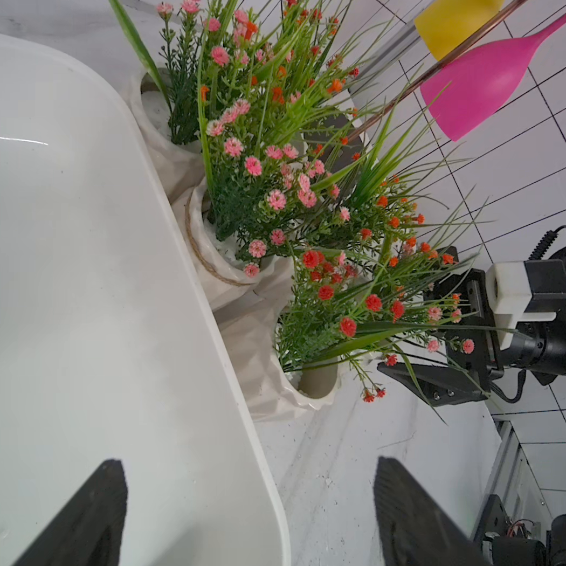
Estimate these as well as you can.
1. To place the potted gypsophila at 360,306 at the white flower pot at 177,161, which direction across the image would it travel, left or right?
left
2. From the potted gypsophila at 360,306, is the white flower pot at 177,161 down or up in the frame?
up
